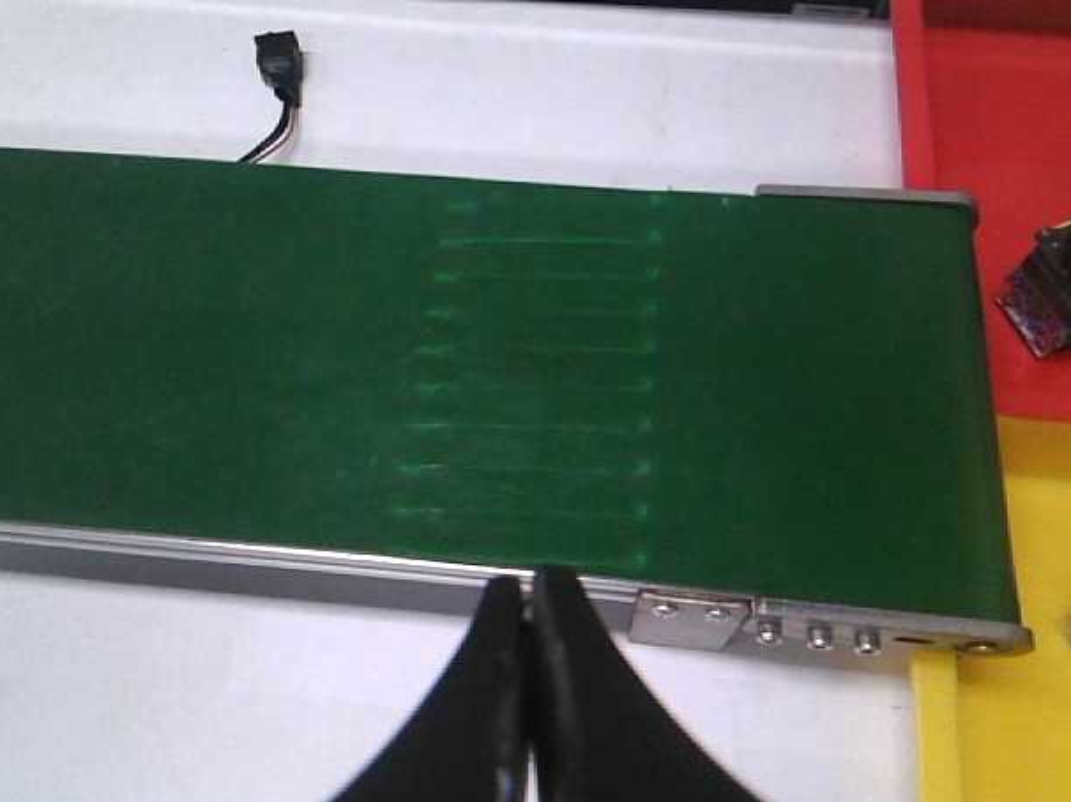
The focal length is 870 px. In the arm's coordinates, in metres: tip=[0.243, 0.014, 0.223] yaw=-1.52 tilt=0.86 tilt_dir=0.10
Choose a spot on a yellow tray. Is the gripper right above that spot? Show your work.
Yellow tray: at (1006, 725)
Spot straight below the gripper: (580, 764)
Gap right in the picture ≈ 0.146 m
Gap up in the picture ≈ 0.018 m
Picture right, in the arm's axes = (cos(yaw), sin(yaw)) = (cos(-1.52), sin(-1.52)) = (0.051, -0.999)
Picture up, in the arm's axes = (-sin(yaw), cos(yaw)) = (0.999, 0.051)
Move = gap right * picture right + gap up * picture up = 0.146 * (0.051, -0.999) + 0.018 * (0.999, 0.051) = (0.025, -0.145) m
New position = tip + move = (0.243, 0.014) + (0.025, -0.145) = (0.268, -0.131) m
Distance to move = sqrt(0.025^2 + (-0.145)^2) = 0.147 m
Lined up (within 0.02 m)? 0.147 >= 0.02, so no
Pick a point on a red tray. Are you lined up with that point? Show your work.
Red tray: at (999, 75)
Spot straight below the gripper: (580, 764)
Gap right in the picture ≈ 0.215 m
Gap up in the picture ≈ 0.314 m
Picture right, in the arm's axes = (cos(yaw), sin(yaw)) = (cos(-1.52), sin(-1.52)) = (0.051, -0.999)
Picture up, in the arm's axes = (-sin(yaw), cos(yaw)) = (0.999, 0.051)
Move = gap right * picture right + gap up * picture up = 0.215 * (0.051, -0.999) + 0.314 * (0.999, 0.051) = (0.325, -0.199) m
New position = tip + move = (0.243, 0.014) + (0.325, -0.199) = (0.568, -0.185) m
Distance to move = sqrt(0.325^2 + (-0.199)^2) = 0.381 m
Lined up (within 0.02 m)? 0.381 >= 0.02, so no
